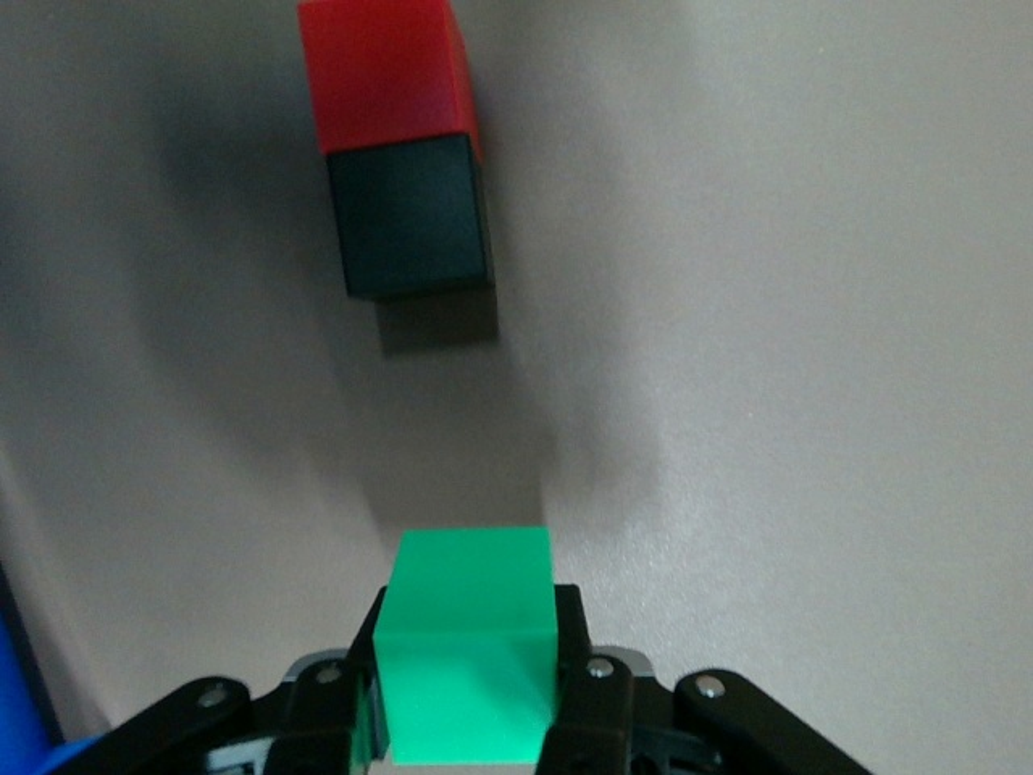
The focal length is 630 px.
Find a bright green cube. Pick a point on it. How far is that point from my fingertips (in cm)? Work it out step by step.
Where the fingertips would meet: at (479, 617), depth: about 16.4 cm
Bright green cube: at (464, 636), depth: about 11.1 cm
Ahead = object depth - fingertip depth = 11.1 - 16.4 = -5.3 cm
Right of the fingertips: about 0.1 cm
Down from the fingertips: about -1.6 cm
Distance = sqrt(ahead^2 + right^2 + down^2) = sqrt((-5.3)^2 + 0.1^2 + (-1.6)^2) = 5.5 cm
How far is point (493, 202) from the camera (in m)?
0.18
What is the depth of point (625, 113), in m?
0.17
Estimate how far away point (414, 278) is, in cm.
14.7
